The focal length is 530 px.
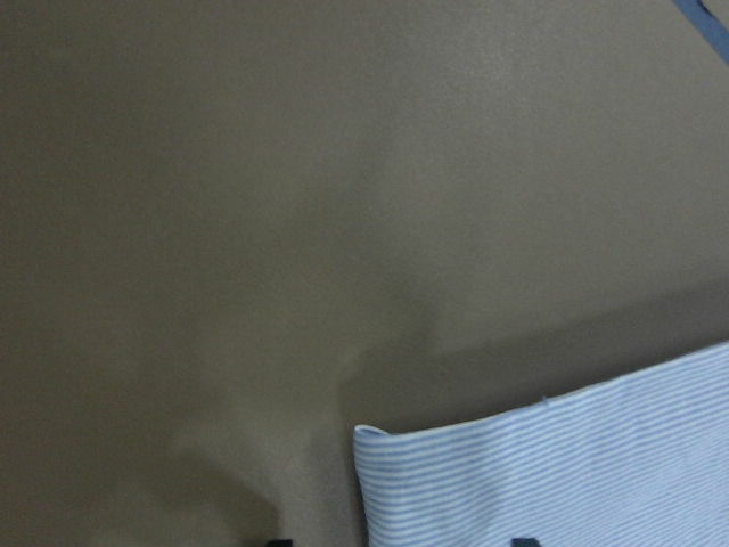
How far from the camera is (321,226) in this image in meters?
0.15

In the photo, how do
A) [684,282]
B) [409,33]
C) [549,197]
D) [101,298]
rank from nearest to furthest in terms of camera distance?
[101,298], [409,33], [549,197], [684,282]

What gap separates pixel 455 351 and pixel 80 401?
0.11 meters

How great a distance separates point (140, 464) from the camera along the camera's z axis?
0.445 feet

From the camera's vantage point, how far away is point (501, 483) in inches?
6.50

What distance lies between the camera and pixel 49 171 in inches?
4.77

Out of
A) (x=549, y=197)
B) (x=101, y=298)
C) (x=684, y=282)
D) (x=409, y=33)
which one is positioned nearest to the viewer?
(x=101, y=298)

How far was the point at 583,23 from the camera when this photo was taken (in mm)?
173

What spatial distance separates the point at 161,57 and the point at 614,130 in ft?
0.48

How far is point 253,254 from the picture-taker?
142mm

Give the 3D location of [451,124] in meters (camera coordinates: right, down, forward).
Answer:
(0.026, -0.046, 0.160)

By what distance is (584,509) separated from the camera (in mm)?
183

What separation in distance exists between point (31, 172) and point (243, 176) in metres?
0.05

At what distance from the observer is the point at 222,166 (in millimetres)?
136

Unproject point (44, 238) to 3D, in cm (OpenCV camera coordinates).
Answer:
(-7.4, -0.9, 12.2)

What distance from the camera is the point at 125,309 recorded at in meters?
0.13

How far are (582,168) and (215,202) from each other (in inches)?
4.80

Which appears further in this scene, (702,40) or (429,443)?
(702,40)

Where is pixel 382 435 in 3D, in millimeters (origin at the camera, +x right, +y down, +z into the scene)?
(5, 45, 150)

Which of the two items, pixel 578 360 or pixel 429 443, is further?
pixel 578 360

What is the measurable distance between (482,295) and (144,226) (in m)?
0.10

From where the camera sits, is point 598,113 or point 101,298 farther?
point 598,113

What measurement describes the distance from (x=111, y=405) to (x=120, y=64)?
0.270ft
